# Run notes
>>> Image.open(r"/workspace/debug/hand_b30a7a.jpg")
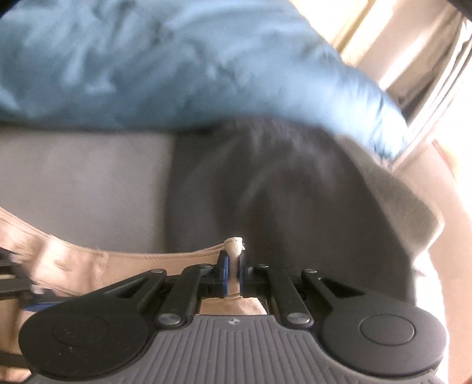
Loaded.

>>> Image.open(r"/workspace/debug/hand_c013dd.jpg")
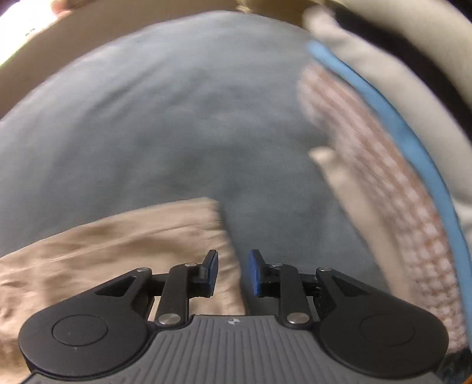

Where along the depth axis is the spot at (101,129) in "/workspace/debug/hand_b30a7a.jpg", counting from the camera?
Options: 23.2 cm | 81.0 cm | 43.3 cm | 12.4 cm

23.2 cm

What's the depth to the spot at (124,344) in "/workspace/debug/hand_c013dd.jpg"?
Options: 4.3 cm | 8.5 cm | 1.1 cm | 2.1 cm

4.3 cm

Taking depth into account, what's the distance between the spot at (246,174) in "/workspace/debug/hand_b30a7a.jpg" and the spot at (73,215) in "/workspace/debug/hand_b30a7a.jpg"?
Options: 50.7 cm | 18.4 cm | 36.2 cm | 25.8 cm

18.4 cm

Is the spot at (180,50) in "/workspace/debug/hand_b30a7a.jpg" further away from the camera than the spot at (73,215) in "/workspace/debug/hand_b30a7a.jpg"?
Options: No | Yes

Yes

